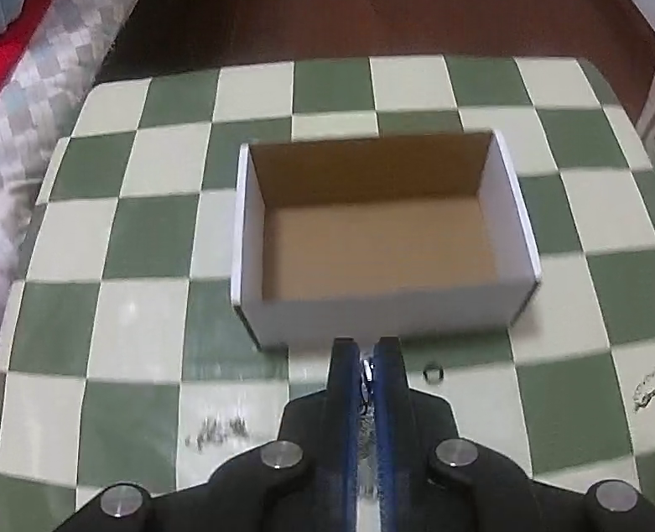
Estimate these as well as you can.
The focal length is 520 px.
Operator: Given pixel (318, 193) and pixel (94, 121), return the one farther from the camera.
Robot: Pixel (94, 121).
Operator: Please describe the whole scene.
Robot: An empty, open-topped box with white sides and a brown inside sits on a table with a green and off-white checked surface. Black gripper fingers reach in from the bottom of the view, and a small dark ring lies near the box. A dark reddish-brown floor shows behind the table, with patterned fabric and something red at the left.
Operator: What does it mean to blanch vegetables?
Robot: Boil them briefly, then cool them quickly in ice water.
Operator: how far apart the green-and-white checked table at (155, 318) and the open cardboard box at (387, 226)
Answer in cm.
Robot: 19.0 centimetres.
Operator: Tell me if the open cardboard box at (387, 226) is nearer to the camera than 59 centimetres.
Robot: Yes.
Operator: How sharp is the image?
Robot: The image is somewhat soft and grainy, though the main shapes are easy to make out.
Operator: Range to the green-and-white checked table at (155, 318) (cm)?
Robot: 37.0 centimetres.
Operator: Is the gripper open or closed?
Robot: The gripper looks closed or nearly closed, with its two fingers close together.
